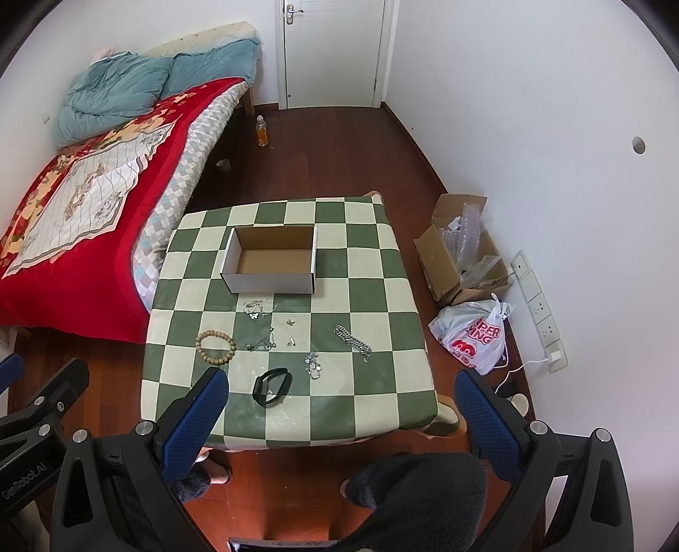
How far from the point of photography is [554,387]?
0.613 metres

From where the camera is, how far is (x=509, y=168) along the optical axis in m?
0.803

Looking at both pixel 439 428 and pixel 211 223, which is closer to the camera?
pixel 439 428

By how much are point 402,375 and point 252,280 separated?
317 mm

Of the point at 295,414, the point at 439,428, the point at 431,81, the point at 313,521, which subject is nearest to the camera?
the point at 295,414

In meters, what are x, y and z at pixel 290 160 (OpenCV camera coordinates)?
(-0.299, -0.710, 1.527)

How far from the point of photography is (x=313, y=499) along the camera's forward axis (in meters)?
0.601

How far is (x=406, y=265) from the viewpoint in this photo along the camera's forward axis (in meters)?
1.117

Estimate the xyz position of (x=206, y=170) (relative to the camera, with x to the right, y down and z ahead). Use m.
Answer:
(-0.842, -0.682, 1.472)

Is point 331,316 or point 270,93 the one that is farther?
point 270,93

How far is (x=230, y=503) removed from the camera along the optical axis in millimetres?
563

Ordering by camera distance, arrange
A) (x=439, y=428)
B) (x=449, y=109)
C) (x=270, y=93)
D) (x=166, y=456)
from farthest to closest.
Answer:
(x=270, y=93)
(x=449, y=109)
(x=439, y=428)
(x=166, y=456)

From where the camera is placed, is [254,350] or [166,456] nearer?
[166,456]

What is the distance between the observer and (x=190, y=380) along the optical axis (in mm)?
406

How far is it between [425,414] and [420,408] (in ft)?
0.043

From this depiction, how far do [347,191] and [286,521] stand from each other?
1451 mm

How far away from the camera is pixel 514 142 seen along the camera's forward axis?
73.8 centimetres

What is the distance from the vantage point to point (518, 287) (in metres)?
0.824

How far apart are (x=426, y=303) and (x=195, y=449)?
40.59 inches

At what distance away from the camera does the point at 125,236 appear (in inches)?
20.61

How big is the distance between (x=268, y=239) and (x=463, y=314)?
2.179ft

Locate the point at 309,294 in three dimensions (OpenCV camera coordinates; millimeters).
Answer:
(-59, 36, 519)

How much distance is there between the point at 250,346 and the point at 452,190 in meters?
1.246
